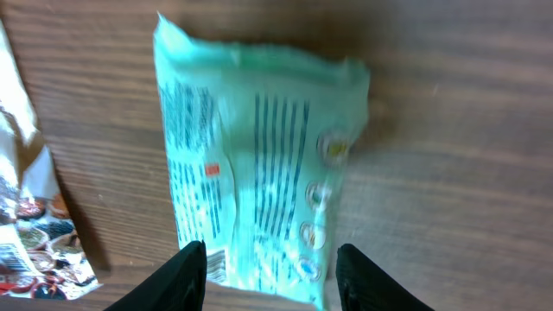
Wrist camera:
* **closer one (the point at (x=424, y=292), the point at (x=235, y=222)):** point at (x=235, y=222)
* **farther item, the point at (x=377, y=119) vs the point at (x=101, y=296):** point at (x=101, y=296)
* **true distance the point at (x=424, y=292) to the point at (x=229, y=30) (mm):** 151
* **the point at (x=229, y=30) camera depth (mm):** 109
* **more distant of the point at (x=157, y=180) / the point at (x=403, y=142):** point at (x=157, y=180)
